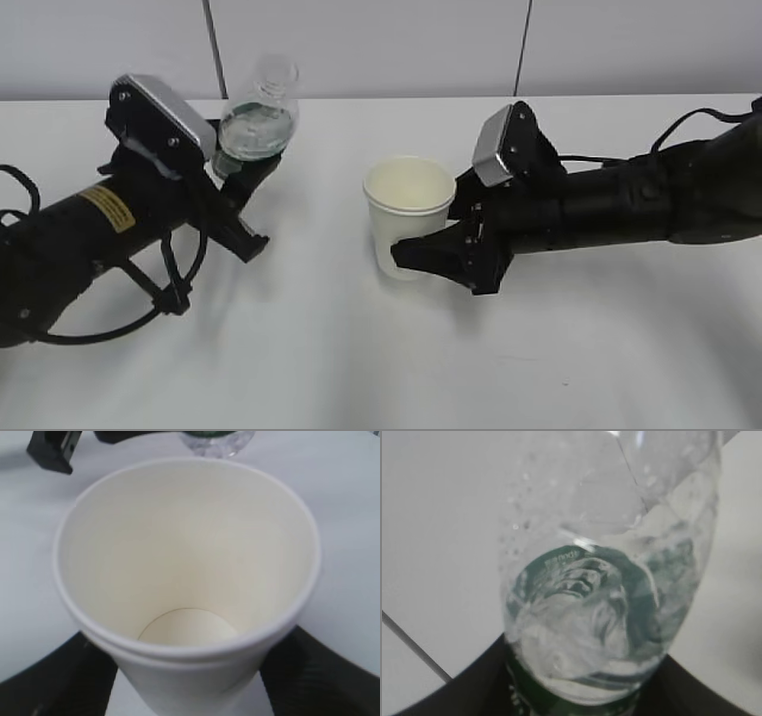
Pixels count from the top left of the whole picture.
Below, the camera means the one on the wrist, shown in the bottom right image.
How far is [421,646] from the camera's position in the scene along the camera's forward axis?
1.145 ft

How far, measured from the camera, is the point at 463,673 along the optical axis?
8.2cm

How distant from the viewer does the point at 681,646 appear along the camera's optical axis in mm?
252

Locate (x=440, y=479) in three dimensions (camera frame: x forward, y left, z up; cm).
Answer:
(33.1, 14.8, 9.4)

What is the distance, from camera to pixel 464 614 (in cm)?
37.0

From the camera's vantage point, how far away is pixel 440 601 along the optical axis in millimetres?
352

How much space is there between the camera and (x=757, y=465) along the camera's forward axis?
0.45 m

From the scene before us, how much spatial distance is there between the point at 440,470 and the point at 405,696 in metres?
0.27

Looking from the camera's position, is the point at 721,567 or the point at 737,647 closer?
the point at 737,647

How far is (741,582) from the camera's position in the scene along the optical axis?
11.01 inches

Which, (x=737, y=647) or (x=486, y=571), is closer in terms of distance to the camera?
(x=737, y=647)

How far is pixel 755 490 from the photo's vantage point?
1.310 feet

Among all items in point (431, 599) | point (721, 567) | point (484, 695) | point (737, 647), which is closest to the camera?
point (484, 695)

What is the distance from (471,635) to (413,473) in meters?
0.20

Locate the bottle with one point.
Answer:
(601, 580)

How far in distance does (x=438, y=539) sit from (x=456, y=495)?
0.181ft

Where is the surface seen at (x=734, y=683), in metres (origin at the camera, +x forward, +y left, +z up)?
(0.212, -0.117, -0.086)

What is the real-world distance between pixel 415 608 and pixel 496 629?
0.346 feet
